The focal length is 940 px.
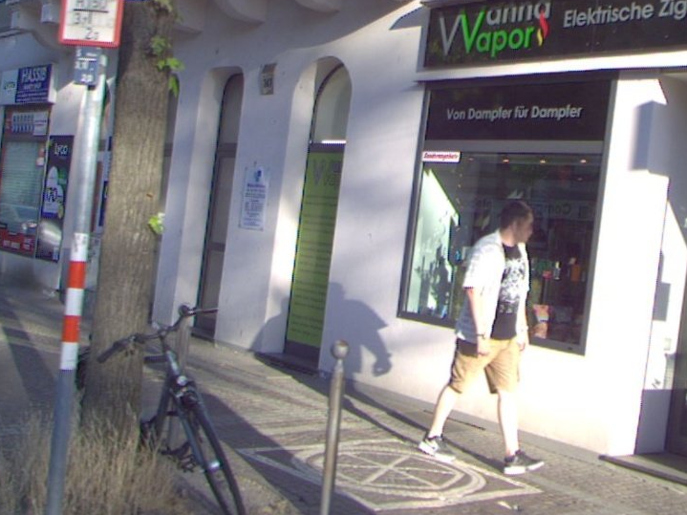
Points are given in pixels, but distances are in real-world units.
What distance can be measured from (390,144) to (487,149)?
1.38 meters

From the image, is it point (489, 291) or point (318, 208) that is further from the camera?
point (318, 208)

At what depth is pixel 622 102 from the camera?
23.9 feet

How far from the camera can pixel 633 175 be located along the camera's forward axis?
714 cm

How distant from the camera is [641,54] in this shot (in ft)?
23.6

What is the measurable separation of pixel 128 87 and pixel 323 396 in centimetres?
477

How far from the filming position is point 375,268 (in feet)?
31.1

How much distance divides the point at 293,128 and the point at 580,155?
415 cm

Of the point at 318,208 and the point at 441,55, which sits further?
the point at 318,208

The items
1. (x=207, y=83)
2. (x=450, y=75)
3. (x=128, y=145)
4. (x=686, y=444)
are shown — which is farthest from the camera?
(x=207, y=83)

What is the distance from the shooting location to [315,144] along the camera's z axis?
36.2 feet

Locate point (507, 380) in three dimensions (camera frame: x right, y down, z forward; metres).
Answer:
(1.20, 0.86, 6.73)

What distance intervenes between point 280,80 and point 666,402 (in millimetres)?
5739

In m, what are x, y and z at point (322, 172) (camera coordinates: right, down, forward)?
(-0.22, -0.93, 10.72)

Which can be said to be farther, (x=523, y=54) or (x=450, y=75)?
(x=450, y=75)

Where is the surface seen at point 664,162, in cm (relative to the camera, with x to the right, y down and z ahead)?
(251, -71, 717)

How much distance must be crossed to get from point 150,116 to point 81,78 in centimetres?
1111

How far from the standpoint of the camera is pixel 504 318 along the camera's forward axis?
665 cm

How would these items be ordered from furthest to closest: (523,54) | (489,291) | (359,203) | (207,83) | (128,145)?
1. (207,83)
2. (359,203)
3. (523,54)
4. (489,291)
5. (128,145)

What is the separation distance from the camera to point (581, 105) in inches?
300

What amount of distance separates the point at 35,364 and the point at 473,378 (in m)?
4.65

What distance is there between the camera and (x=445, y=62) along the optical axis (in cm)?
884

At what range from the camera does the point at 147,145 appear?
16.0 feet
